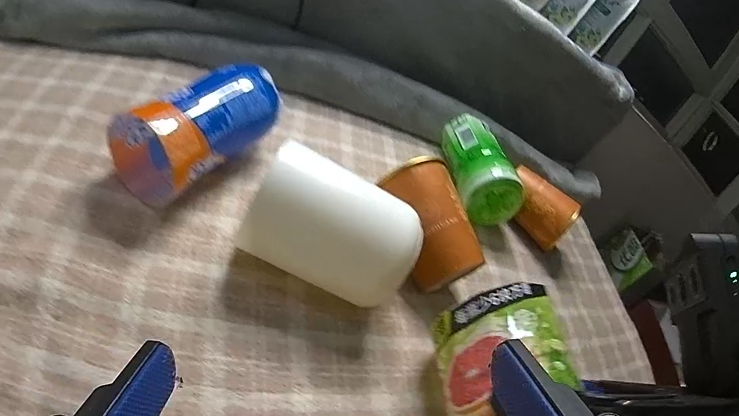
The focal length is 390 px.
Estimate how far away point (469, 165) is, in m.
0.356
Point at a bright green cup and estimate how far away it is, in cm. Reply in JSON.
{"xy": [480, 165], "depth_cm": 34.5}
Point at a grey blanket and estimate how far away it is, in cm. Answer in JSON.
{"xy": [342, 2], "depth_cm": 34.4}
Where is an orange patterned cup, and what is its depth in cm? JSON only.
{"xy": [437, 223], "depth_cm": 25.3}
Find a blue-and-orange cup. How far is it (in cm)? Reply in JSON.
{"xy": [192, 134], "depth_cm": 20.7}
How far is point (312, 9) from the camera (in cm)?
34.9
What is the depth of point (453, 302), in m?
0.287
